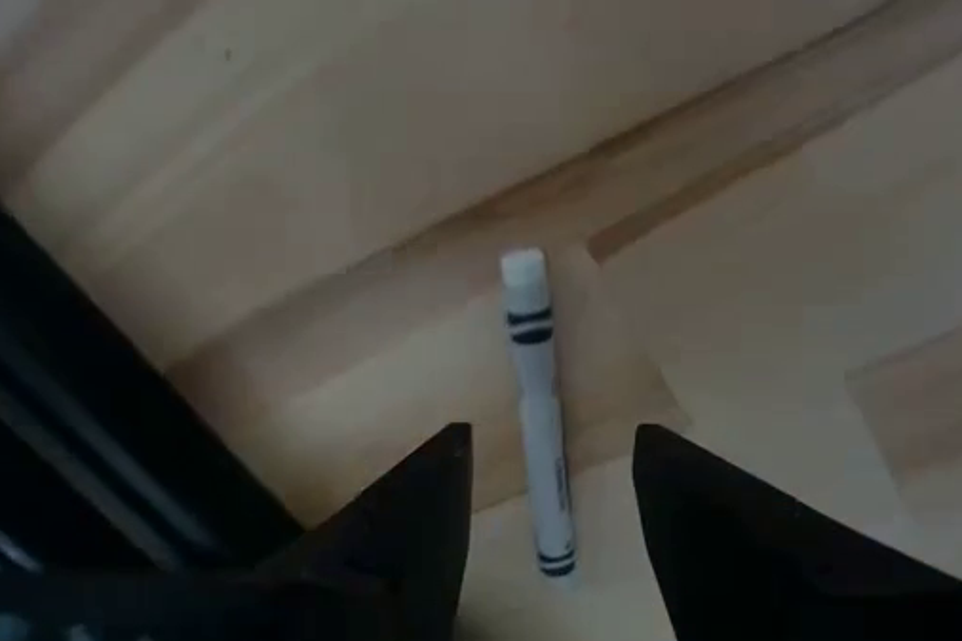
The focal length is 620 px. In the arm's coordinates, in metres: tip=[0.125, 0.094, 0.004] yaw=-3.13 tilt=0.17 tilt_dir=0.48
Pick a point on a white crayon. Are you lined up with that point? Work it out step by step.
White crayon: at (535, 362)
Where the gripper would land: (566, 398)
Gap right in the picture ≈ -0.007 m
Gap up in the picture ≈ 0.008 m
Picture right, in the arm's axes = (cos(yaw), sin(yaw)) = (cos(-3.13), sin(-3.13)) = (-1.000, -0.012)
Picture up, in the arm's axes = (-sin(yaw), cos(yaw)) = (0.012, -1.000)
Move = gap right · picture right + gap up · picture up = -0.007 · (-1.000, -0.012) + 0.008 · (0.012, -1.000) = (0.007, -0.008) m
Goal = tip + move = (0.125, 0.094) + (0.007, -0.008) = (0.132, 0.086) m
Length of the move = √(0.007² + (-0.008)²) = 0.011 m
Lined up (within 0.02 m)? 0.011 < 0.02, so yes
